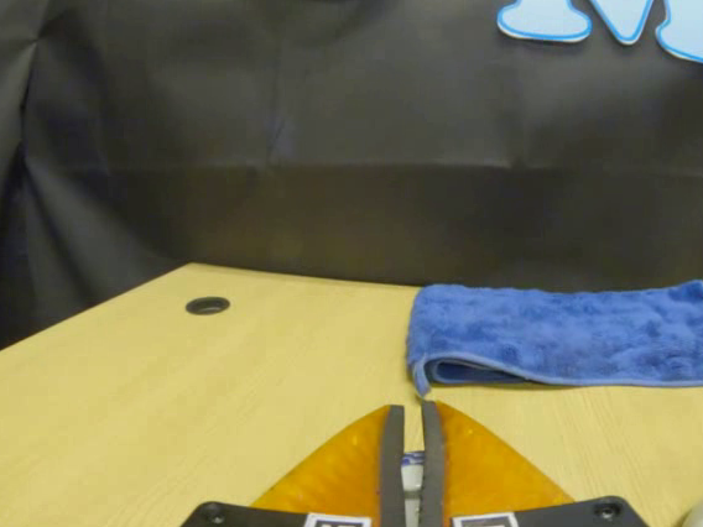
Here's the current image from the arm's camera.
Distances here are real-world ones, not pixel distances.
est. distance point [232, 356] to point [475, 116]: 17.7 in
point [211, 296]-point [522, 38] closer to camera: point [522, 38]
which nearer point [432, 193] or point [365, 484]: point [365, 484]
point [211, 296] / point [365, 484] distance: 20.9 in
point [475, 116]/point [232, 356] closer to camera: point [232, 356]
point [473, 76] range from camera: 18.3 in
